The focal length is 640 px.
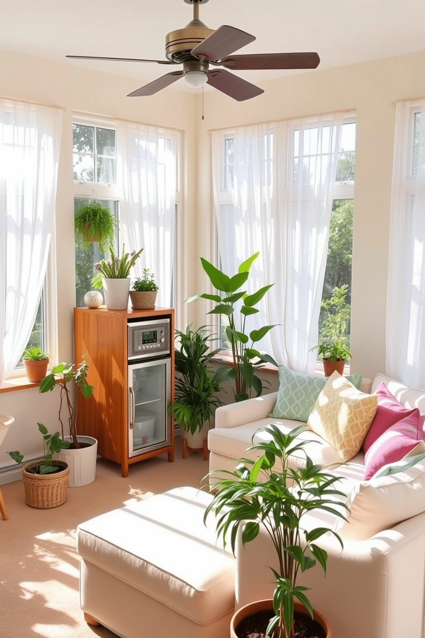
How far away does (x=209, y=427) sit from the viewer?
5.21 meters

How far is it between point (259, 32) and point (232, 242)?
186 centimetres

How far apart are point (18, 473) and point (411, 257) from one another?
3.11 metres

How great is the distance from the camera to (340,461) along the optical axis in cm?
364

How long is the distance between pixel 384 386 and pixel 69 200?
8.60 feet

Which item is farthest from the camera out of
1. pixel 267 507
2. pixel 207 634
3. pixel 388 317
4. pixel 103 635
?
pixel 388 317

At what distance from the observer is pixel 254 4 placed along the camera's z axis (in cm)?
344

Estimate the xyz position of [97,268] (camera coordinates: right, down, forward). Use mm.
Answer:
(-842, -368, 4695)

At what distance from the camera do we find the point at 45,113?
178 inches

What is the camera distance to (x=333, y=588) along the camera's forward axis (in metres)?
2.16

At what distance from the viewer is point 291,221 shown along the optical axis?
4.90m

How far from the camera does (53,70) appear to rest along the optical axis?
4578 millimetres

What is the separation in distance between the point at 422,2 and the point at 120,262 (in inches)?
101

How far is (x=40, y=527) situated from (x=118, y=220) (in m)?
2.44

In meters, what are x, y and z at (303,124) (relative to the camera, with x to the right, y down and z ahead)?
(0.69, -1.46, 4.81)

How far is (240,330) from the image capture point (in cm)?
529

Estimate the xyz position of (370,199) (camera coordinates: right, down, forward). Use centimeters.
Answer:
(111, -84, 452)

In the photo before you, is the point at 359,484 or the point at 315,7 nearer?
the point at 359,484

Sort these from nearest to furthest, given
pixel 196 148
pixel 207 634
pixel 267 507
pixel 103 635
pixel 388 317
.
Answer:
pixel 267 507
pixel 207 634
pixel 103 635
pixel 388 317
pixel 196 148

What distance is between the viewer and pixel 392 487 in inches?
91.0

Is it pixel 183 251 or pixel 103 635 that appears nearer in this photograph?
pixel 103 635

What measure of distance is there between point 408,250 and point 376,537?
252cm
